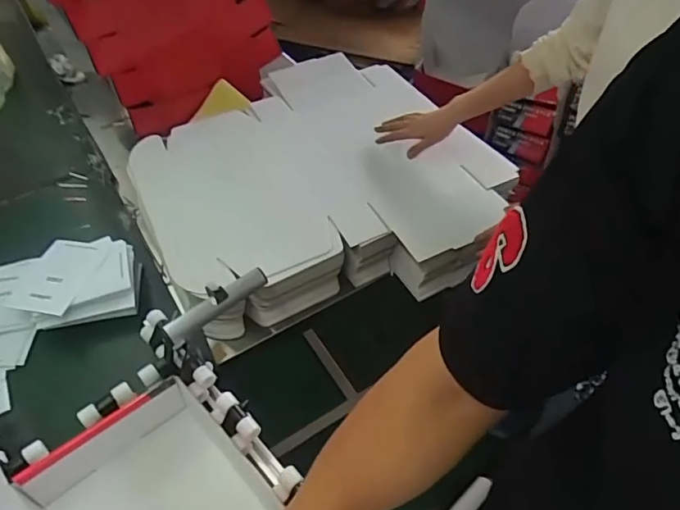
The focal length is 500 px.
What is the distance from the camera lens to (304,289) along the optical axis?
82.9 cm

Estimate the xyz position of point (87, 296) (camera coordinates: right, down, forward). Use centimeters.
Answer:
(-37.5, 6.1, 74.9)

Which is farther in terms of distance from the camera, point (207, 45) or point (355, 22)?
point (355, 22)

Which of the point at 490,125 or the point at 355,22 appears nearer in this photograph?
the point at 490,125

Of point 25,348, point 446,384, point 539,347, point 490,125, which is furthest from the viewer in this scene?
point 490,125

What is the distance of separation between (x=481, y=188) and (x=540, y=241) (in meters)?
0.662

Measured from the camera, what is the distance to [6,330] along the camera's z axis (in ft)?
2.404

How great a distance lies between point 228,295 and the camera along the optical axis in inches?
25.92

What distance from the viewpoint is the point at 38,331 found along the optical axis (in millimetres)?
739

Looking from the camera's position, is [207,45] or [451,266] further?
[207,45]

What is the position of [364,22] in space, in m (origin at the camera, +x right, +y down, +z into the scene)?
(0.118, -1.134, 2.461)

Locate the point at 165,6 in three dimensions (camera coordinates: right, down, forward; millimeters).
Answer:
(-381, -540, 1098)

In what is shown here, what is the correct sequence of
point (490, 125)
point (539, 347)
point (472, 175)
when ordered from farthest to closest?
point (490, 125) > point (472, 175) > point (539, 347)

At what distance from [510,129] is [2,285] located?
1.401m

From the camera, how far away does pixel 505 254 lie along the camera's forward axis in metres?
0.290

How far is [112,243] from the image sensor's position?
32.39 inches

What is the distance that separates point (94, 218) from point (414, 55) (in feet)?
5.790

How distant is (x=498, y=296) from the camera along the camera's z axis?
29.6cm

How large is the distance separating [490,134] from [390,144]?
0.831m

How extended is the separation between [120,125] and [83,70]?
0.201 m

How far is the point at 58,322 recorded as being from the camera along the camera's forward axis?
732mm

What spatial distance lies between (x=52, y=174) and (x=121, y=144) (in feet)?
0.619

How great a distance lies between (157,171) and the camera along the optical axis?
40.59 inches
